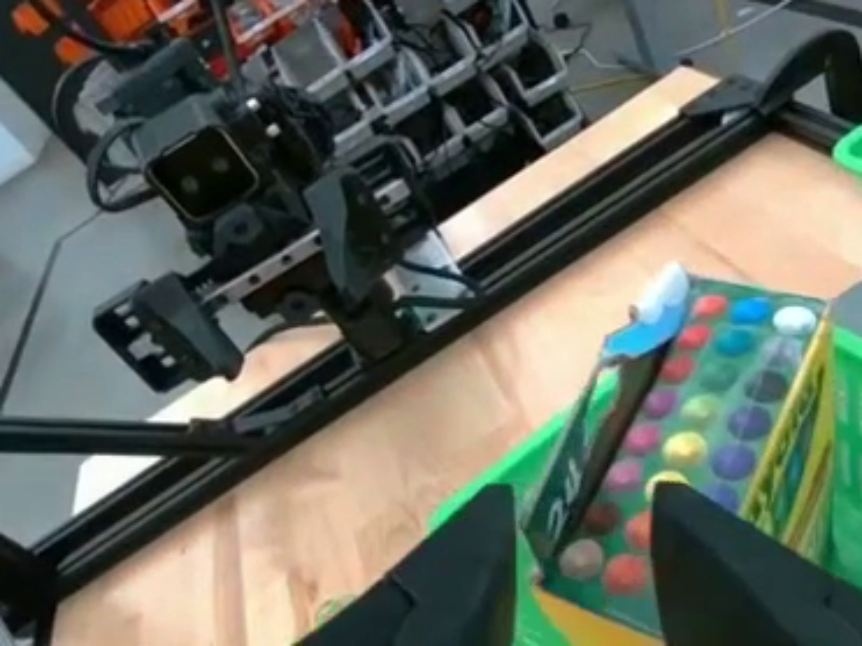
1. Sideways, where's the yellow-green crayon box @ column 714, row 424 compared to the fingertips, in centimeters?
Right: 2.3 cm
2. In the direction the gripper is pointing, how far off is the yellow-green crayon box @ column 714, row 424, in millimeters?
17 mm
